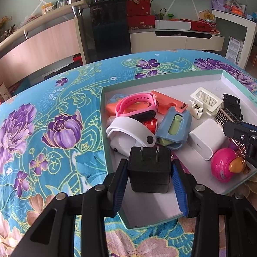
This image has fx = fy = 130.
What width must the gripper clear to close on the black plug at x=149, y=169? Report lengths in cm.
3.7
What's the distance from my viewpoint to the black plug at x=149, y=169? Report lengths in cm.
10.7
